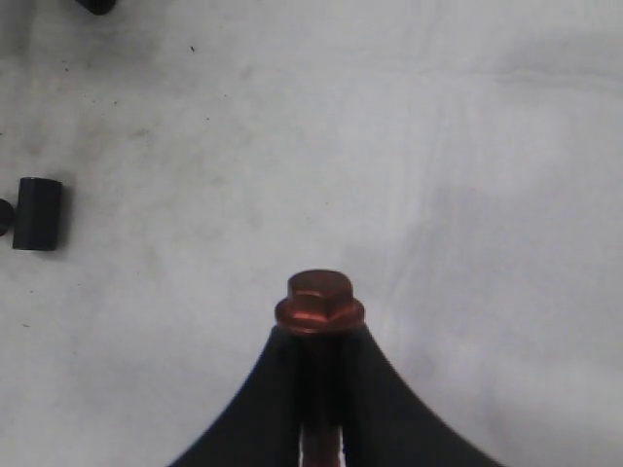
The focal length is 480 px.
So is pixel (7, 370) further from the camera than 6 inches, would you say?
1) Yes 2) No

1

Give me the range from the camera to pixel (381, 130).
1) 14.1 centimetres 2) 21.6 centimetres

2

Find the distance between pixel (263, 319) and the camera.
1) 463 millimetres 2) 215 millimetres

2

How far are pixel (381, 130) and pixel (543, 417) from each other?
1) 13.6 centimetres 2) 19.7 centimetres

1

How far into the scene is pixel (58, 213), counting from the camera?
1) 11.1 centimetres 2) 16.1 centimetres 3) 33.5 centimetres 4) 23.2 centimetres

4

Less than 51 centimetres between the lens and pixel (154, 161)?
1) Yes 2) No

1

